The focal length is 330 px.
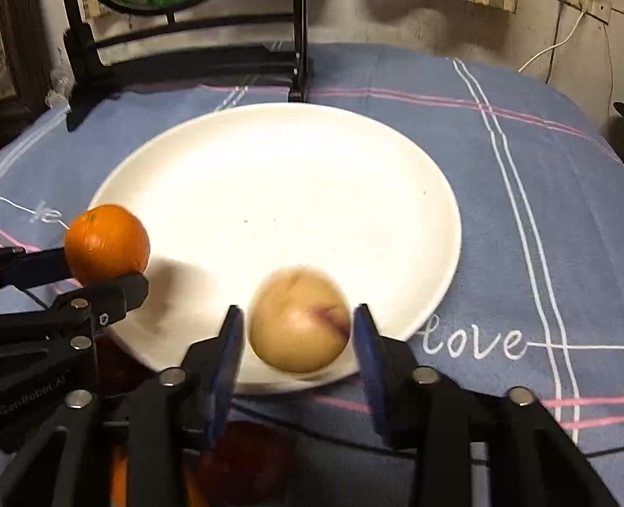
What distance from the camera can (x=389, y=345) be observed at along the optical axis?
9.7 cm

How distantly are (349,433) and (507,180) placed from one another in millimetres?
238

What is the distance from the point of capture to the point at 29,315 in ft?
0.254

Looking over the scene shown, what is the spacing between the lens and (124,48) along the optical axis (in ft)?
3.101

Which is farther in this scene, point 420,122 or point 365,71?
point 365,71

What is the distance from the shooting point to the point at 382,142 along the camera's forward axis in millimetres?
253

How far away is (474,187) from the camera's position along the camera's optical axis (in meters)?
0.245

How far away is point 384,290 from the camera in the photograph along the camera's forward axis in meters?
0.188

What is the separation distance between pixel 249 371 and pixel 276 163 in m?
0.179

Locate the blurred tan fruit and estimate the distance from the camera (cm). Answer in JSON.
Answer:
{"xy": [299, 328], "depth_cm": 10.3}

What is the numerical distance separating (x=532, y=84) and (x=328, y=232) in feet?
1.504

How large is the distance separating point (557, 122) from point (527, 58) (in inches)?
27.41

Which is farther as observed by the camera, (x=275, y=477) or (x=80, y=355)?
(x=275, y=477)

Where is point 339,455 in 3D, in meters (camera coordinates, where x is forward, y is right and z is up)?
(0.135, 0.013, -0.096)

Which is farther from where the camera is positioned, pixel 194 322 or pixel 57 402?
pixel 194 322

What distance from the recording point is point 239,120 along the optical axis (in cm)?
27.9

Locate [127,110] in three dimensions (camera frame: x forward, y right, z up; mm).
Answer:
(362, -248, 188)

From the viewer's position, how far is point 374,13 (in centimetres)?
77.5
